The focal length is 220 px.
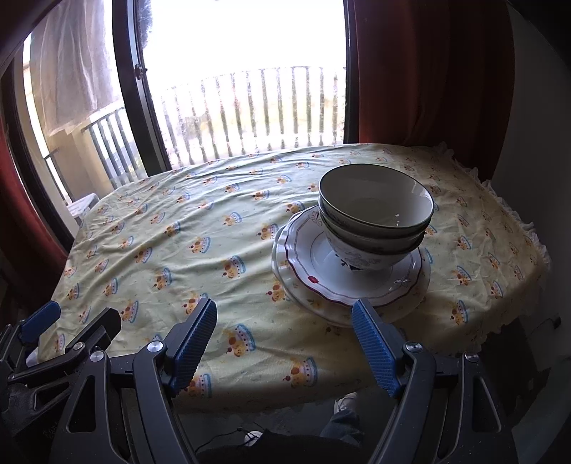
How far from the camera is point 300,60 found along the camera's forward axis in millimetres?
562

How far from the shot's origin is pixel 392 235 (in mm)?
174

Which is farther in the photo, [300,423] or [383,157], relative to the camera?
[300,423]

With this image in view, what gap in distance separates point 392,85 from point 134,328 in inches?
33.21

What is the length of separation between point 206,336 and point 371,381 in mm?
210

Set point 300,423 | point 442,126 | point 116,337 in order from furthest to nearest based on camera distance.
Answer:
1. point 300,423
2. point 442,126
3. point 116,337

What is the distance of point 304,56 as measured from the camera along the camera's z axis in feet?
1.817

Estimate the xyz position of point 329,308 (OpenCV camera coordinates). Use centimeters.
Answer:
(4.7, 6.5, 21.4)

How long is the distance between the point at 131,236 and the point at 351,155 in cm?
59.7

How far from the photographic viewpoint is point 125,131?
5.431ft

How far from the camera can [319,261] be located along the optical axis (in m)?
0.278

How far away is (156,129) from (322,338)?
83.7 centimetres

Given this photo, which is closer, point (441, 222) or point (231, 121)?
point (441, 222)

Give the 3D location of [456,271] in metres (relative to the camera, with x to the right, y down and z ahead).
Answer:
(0.284, 0.043, 0.276)

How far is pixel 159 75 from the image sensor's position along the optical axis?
0.502m

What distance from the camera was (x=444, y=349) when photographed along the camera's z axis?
0.670 ft

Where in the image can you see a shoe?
[345,402]

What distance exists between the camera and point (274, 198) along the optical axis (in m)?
0.427
